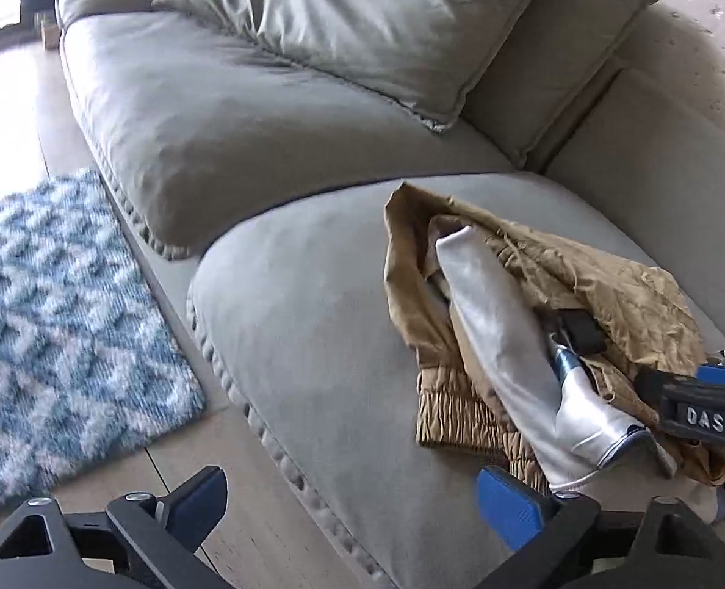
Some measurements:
Find the depth of the spot at (39,324). Answer: 62.0 centimetres.
What depth would a depth sensor at the camera report for the spot at (415,317)? Answer: 26.3 centimetres.
camera to the spot at (254,81) distance pls Answer: 58.1 centimetres.
The spot at (376,462) — depth? Answer: 24.8 centimetres.
